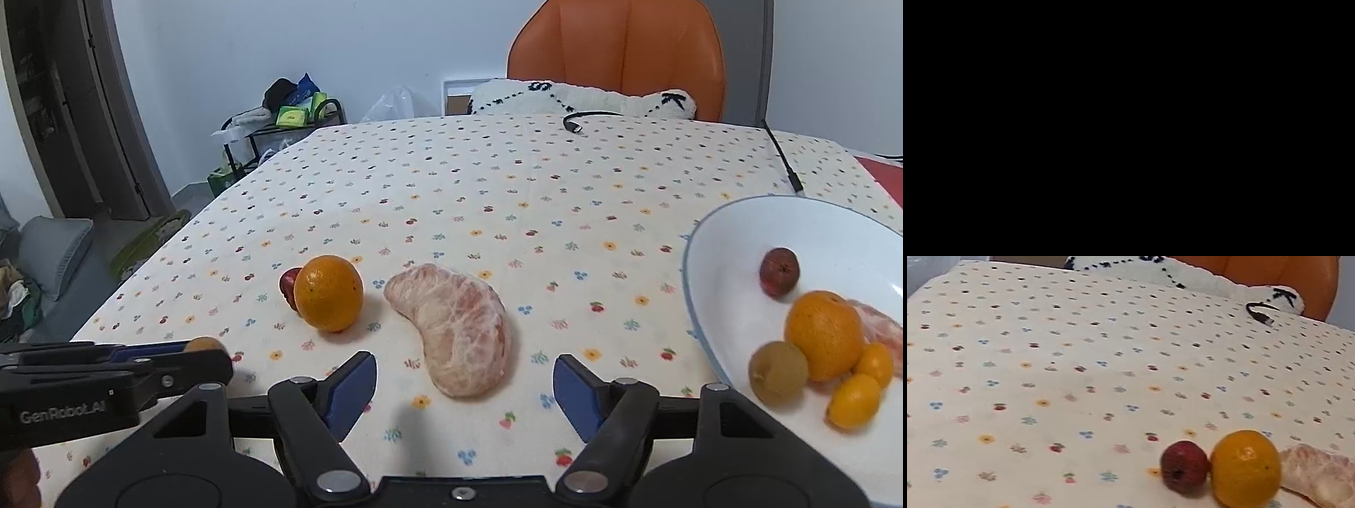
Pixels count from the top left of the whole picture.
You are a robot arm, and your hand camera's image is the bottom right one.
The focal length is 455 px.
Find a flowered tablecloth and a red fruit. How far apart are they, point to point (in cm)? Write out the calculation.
Flowered tablecloth: at (1006, 406), depth ≈ 24.9 cm
Red fruit: at (1182, 467), depth ≈ 22.0 cm
Difference in the image plane ≈ 10.6 cm
Depth difference = 24.9 − 22.0 = 2.9 cm
Distance = √(difference in the image plane² + depth difference²) = √(10.6² + 2.9²) = 11.0 cm
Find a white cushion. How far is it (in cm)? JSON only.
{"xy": [1177, 270], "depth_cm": 84.5}
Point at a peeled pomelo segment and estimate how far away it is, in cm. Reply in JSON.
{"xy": [1342, 488], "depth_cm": 24.5}
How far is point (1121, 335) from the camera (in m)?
0.369
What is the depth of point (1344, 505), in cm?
23.8
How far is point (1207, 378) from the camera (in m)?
0.343
